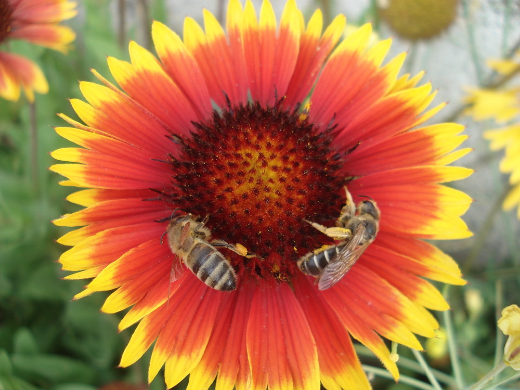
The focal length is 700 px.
**The hairy flower disc at (260,182) less wide than 4 cm?
[a] No
[b] Yes**
[b]

**How long does the bee at (348,246) measure from end to end? In centimeters, please.**
1.3 cm

**real length of the petal at (409,147)? In centimeters, please.**
1.7 cm

